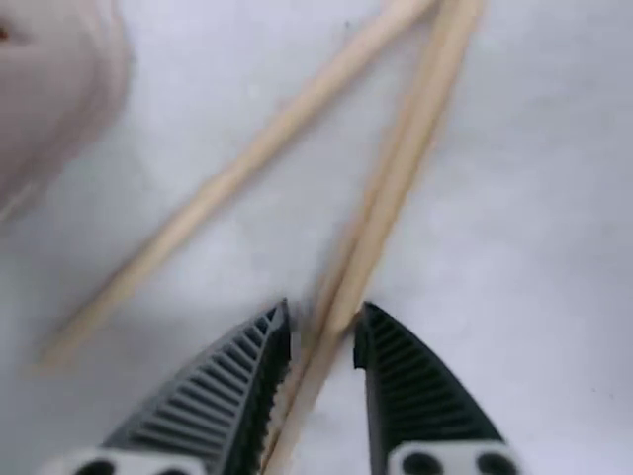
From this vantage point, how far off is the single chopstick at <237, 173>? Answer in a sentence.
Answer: From the viewpoint of this photo, the single chopstick at <237, 173> is 4.3 inches away.
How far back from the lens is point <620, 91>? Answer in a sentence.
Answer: The depth at point <620, 91> is 4.0 inches.
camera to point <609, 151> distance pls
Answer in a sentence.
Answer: Point <609, 151> sits 4.3 inches from the camera.
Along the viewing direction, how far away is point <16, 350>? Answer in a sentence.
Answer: The camera sees point <16, 350> at a depth of 5.2 inches.
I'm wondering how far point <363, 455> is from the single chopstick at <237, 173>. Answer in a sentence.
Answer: In the real scene, the single chopstick at <237, 173> and point <363, 455> are separated by 4.3 inches, point to point.
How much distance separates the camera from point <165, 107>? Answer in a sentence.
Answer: Point <165, 107> appears at a camera distance of 4.0 inches.
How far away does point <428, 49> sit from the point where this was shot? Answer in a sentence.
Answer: The z-distance from the camera to point <428, 49> is 3.9 inches.
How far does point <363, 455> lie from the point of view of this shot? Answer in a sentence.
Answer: In camera coordinates, point <363, 455> has a depth of 6.2 inches.
